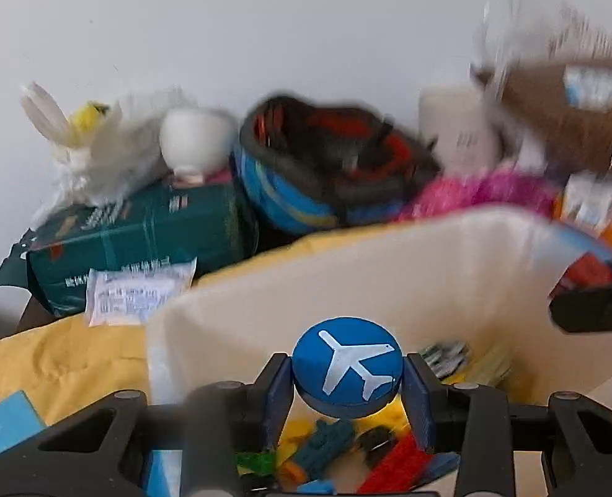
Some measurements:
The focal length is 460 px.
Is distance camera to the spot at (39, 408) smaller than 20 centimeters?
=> no
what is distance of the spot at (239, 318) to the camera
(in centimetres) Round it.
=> 28
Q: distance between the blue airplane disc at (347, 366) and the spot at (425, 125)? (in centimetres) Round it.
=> 53
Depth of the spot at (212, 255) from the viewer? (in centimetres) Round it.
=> 49
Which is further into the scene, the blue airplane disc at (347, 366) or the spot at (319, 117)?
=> spot at (319, 117)
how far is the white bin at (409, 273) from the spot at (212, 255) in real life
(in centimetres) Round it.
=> 25
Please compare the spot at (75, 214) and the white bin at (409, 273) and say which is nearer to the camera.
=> white bin at (409, 273)
